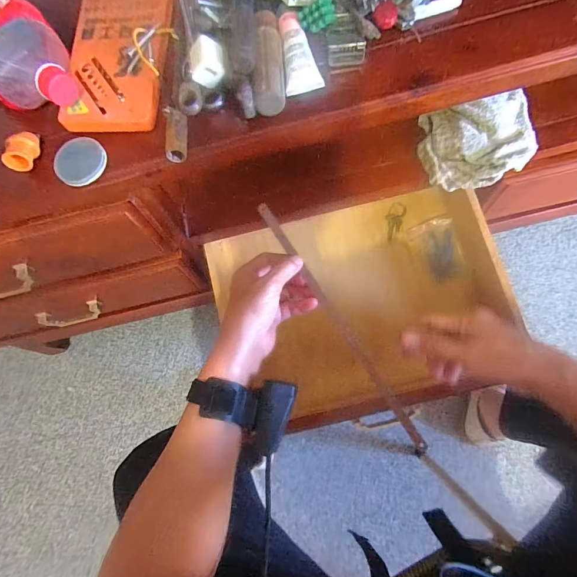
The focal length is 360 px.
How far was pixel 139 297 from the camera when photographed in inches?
26.76

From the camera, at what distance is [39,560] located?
722 mm

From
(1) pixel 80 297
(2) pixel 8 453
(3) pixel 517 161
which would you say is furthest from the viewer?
(2) pixel 8 453

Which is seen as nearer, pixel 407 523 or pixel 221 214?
pixel 221 214

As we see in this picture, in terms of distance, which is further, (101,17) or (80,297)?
(80,297)

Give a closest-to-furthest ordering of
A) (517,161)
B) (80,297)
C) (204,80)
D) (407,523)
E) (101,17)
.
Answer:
(204,80) < (101,17) < (517,161) < (80,297) < (407,523)

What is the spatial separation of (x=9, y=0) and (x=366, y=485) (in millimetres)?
902

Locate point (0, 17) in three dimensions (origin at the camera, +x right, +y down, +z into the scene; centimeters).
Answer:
(-27.4, -25.5, 35.9)

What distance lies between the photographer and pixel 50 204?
400 mm

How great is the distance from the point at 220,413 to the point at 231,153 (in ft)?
0.943

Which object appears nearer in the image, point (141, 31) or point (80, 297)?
point (141, 31)

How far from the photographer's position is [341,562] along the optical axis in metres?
0.690

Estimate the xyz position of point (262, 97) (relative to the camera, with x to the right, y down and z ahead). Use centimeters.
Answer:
(-2.6, -17.8, 36.0)

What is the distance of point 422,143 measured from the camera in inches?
21.90

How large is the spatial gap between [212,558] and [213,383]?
5.69 inches

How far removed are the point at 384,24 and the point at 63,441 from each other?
97.5 centimetres

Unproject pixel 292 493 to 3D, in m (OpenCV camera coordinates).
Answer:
(0.006, 0.446, 0.750)

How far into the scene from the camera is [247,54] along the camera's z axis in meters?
0.359

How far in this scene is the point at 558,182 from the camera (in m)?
0.652

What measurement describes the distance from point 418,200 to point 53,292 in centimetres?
64.4

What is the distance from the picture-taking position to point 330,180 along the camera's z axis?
1.897 feet

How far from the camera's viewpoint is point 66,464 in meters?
0.787

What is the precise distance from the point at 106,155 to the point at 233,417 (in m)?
0.298
